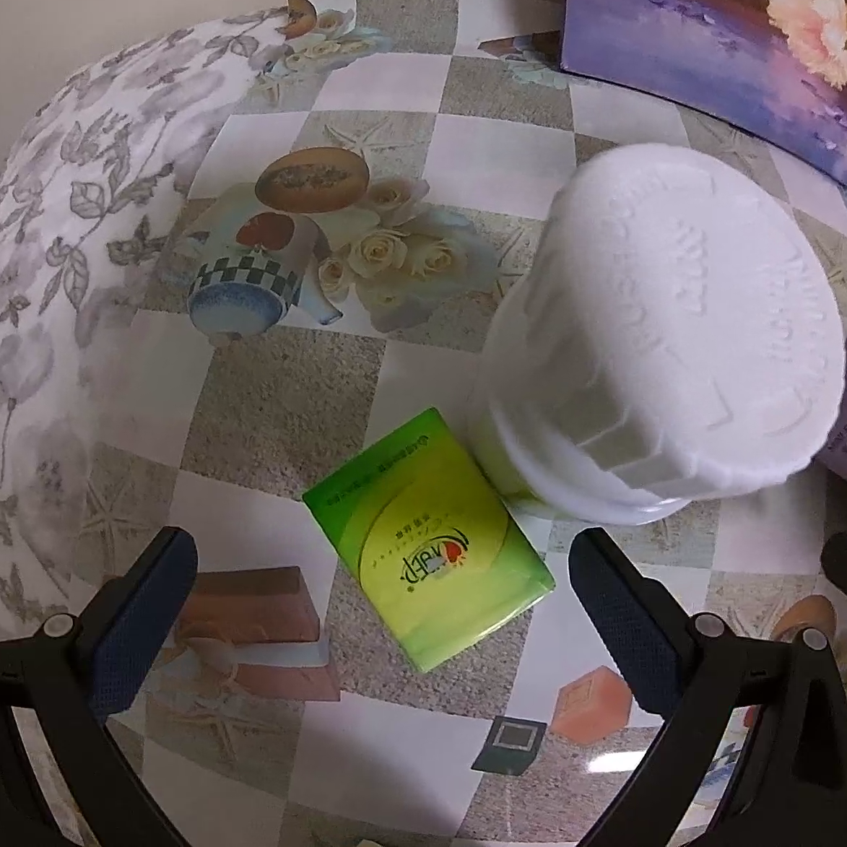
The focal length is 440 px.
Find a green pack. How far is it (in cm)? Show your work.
Position in the image: (411, 515)
Edges: (361, 587), (496, 495)
Apparent size = sqrt((496 - 361)^2 + (587 - 495)^2) = 163 px
Physical size: about 4.4 cm
Depth = focal length * physical size / apparent size = 440 * 4.4 / 163 = 11.9 cm
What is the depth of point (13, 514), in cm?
16.2
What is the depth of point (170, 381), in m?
0.163
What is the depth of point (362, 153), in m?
0.177
